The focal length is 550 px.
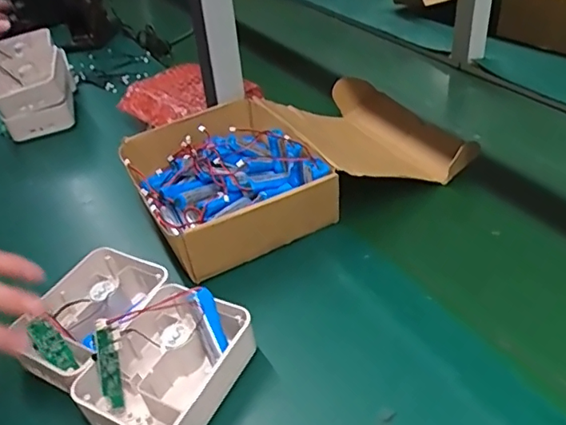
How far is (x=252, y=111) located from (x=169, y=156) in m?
0.117

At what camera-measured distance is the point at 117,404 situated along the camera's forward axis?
1.420 ft

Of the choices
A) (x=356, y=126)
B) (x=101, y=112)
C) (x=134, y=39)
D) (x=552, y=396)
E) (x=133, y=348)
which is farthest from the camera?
(x=134, y=39)

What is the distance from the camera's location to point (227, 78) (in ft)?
2.261

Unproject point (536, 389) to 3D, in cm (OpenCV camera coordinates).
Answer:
(19.5, 13.7, 42.2)

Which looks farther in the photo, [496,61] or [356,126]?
[496,61]

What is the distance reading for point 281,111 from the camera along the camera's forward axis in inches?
28.00

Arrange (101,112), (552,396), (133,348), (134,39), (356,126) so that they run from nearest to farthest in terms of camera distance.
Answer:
(552,396), (133,348), (356,126), (101,112), (134,39)

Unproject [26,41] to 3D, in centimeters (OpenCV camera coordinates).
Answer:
(-42.1, -28.2, 89.9)

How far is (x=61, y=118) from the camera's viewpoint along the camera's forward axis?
836mm

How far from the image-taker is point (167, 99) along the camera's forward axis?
0.784 metres

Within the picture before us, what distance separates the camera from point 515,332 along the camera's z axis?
47.0 cm

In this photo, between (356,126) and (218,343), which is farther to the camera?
(356,126)

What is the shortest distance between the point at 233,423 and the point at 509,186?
0.421 m

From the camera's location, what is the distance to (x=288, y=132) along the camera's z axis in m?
0.627

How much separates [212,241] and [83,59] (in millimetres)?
646

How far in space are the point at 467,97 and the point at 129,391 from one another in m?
0.677

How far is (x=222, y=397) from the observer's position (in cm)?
43.1

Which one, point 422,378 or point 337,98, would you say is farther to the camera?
point 337,98

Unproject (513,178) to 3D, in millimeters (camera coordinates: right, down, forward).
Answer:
(276, -41, 654)

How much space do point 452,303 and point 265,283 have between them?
18.1 centimetres

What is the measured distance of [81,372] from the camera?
429 mm

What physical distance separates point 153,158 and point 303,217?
0.736 feet
